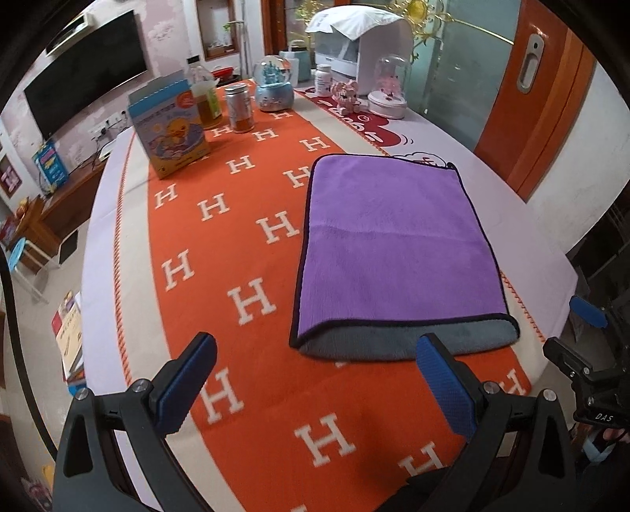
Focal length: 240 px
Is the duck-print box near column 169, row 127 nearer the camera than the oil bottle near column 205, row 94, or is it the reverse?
the duck-print box
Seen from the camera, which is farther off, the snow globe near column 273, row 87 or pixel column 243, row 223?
the snow globe near column 273, row 87
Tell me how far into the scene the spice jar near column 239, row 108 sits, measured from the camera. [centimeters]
41.1 cm
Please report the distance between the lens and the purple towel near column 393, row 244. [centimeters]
30.4 cm
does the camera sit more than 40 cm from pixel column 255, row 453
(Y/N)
N
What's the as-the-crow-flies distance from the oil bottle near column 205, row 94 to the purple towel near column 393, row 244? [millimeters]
518 mm
